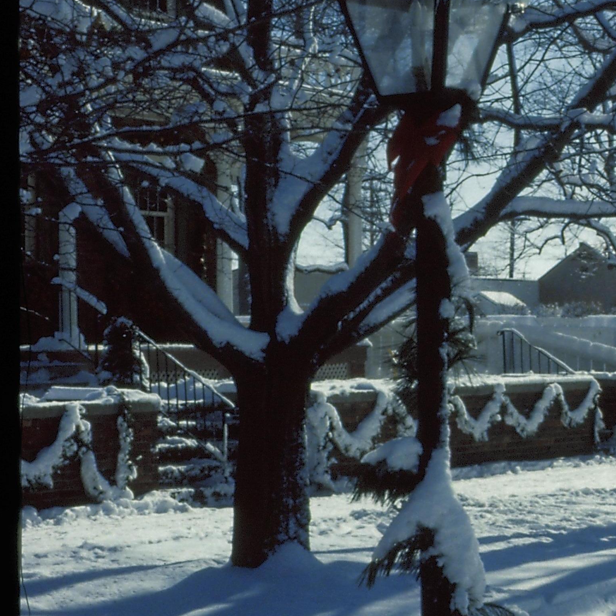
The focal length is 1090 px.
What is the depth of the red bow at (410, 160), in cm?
324.0
